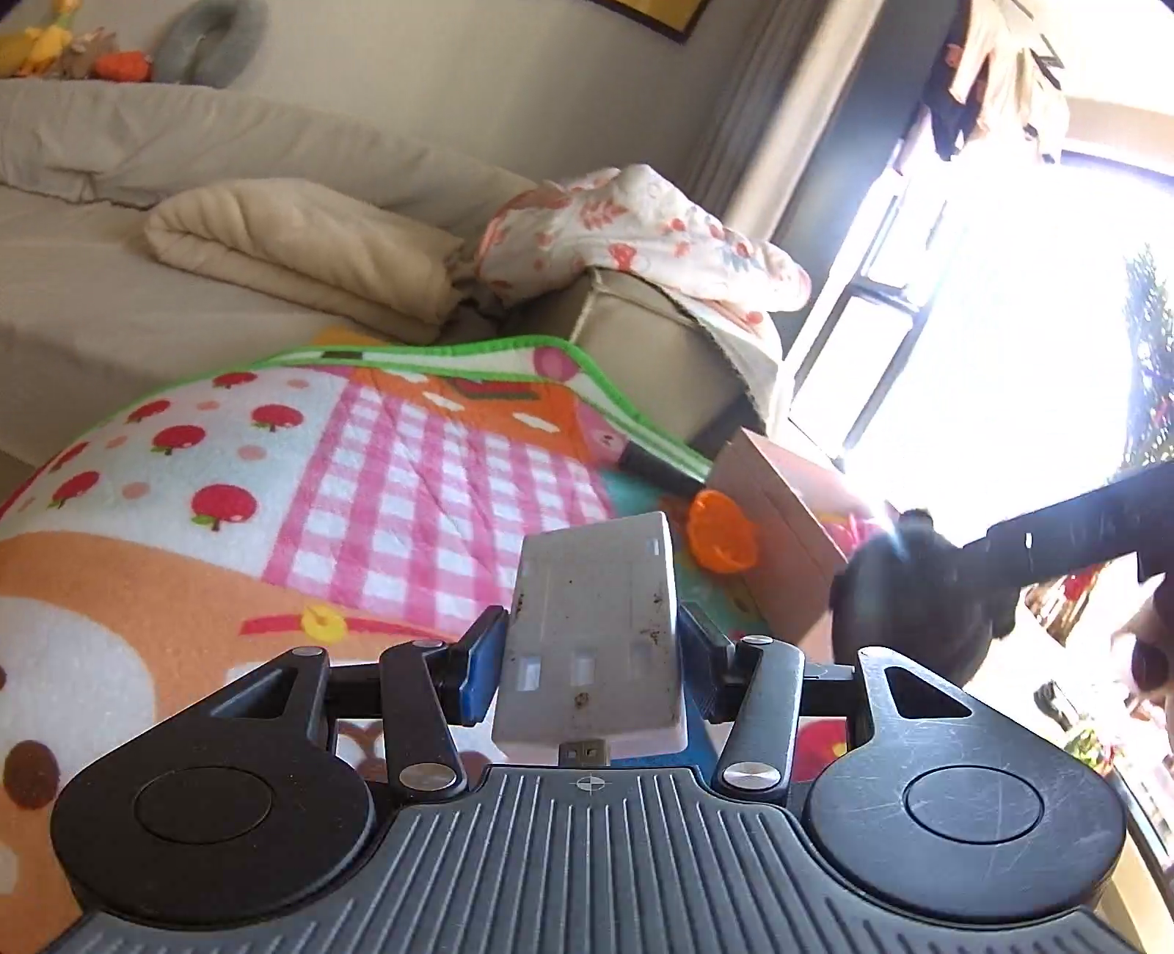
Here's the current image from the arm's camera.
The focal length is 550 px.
Q: I need the width of the white adapter.
Options: 0.136 m | 0.073 m | 0.040 m
A: 0.040 m
